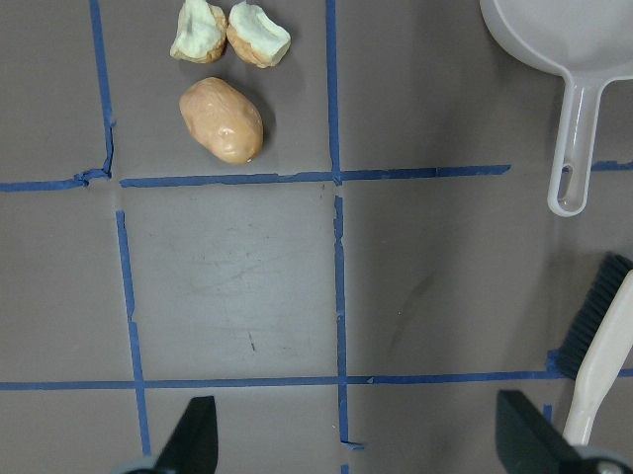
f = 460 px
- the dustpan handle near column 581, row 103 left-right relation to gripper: right
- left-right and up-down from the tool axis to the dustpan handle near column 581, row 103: 22.0 cm to the right, 15.0 cm up
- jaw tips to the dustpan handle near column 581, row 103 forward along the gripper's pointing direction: 27.0 cm
